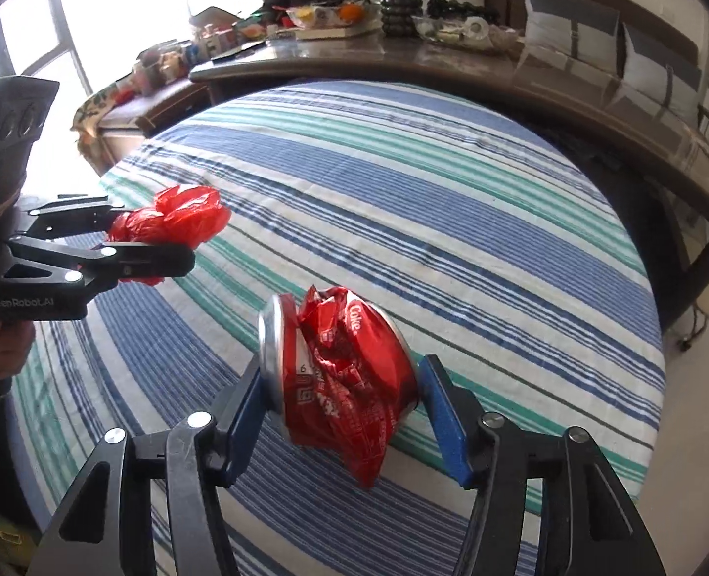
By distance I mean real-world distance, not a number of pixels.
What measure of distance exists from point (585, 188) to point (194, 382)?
375 millimetres

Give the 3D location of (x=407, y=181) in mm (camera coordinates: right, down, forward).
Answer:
(45, -88, 242)

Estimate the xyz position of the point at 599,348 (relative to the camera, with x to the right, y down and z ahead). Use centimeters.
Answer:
(15.8, 3.9, 14.6)

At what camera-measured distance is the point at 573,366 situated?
143 mm

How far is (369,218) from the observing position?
21.8cm

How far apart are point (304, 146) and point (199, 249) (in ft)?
0.51

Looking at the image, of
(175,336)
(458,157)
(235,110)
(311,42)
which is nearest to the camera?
(175,336)

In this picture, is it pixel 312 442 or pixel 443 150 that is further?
pixel 443 150

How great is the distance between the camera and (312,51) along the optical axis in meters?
0.48

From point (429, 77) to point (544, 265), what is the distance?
13.68 inches

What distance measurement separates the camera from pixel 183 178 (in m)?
0.27

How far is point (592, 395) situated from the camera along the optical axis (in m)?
0.13

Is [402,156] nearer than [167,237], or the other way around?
[167,237]

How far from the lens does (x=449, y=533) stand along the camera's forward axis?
0.10 metres

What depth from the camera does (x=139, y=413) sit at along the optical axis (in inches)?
5.47

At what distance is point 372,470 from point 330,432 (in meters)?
0.02

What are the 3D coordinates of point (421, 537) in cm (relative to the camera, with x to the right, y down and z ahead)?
(3.2, 11.5, 10.3)

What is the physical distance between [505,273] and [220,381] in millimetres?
186

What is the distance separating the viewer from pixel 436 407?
9.1 centimetres

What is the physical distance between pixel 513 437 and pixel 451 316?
0.357ft

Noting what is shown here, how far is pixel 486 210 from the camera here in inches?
8.60

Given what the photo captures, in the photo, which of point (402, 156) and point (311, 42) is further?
point (311, 42)

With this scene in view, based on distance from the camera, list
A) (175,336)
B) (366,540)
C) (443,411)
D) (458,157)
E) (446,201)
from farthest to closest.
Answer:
(458,157)
(446,201)
(175,336)
(366,540)
(443,411)
